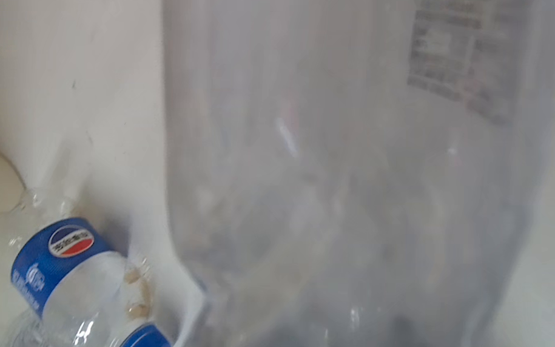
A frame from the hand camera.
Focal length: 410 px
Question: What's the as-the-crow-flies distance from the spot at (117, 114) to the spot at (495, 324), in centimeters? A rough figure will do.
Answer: 28 centimetres

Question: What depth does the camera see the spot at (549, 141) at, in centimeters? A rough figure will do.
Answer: 17 centimetres

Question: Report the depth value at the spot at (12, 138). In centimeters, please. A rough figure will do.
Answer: 41 centimetres

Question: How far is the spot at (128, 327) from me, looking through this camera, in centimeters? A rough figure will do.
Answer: 29 centimetres

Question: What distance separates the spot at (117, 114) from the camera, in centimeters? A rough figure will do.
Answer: 32 centimetres

